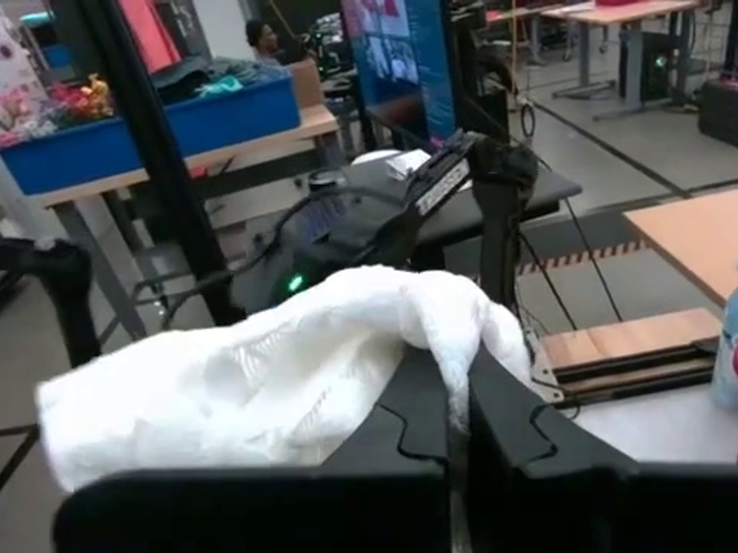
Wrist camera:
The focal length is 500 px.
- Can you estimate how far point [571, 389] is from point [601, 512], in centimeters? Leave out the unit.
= 82.8
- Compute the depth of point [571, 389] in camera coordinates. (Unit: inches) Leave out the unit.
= 31.0
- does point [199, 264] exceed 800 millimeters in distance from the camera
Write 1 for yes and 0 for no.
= 0
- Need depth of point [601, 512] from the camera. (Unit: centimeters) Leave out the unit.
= 3.8
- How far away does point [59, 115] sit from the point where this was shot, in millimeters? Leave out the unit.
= 1993
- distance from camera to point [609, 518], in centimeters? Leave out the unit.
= 3.7
